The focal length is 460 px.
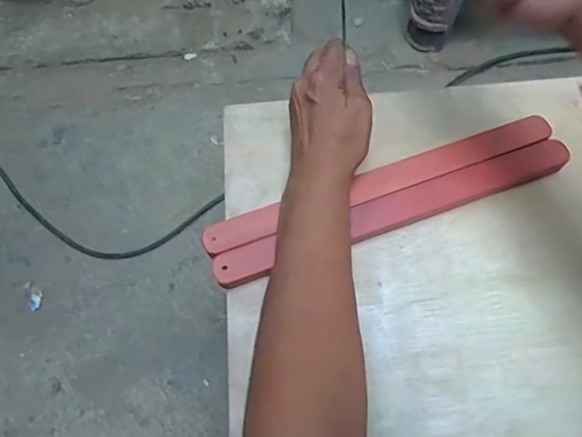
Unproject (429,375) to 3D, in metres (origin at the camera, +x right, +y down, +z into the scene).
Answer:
(0.100, 0.114, 0.335)

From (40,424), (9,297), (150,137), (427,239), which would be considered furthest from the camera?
(150,137)

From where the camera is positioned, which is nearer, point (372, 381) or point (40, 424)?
point (372, 381)

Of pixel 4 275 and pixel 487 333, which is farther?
pixel 4 275

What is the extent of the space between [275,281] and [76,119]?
2.258ft

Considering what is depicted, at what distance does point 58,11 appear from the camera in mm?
906

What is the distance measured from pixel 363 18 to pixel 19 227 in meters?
0.739

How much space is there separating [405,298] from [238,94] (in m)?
0.598

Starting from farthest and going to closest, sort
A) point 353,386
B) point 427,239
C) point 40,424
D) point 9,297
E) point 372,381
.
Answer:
1. point 9,297
2. point 40,424
3. point 427,239
4. point 372,381
5. point 353,386

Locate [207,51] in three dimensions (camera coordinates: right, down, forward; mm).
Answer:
(-160, -320, 884)

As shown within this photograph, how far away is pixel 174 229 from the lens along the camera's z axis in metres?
0.740

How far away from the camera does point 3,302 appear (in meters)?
0.702

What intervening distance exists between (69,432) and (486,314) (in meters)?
0.565

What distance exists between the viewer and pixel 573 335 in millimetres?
338

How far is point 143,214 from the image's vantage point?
2.470 feet

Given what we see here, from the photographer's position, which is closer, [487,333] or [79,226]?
[487,333]

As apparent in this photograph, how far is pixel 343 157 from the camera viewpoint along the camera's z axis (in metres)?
0.349

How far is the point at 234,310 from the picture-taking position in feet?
1.175

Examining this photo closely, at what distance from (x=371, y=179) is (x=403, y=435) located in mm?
192

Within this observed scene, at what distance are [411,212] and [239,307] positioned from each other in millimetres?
159

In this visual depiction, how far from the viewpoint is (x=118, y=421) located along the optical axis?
62.9cm

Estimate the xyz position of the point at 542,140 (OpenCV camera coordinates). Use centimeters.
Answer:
(21.2, -6.6, 39.0)

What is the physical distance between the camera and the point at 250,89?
0.852 metres
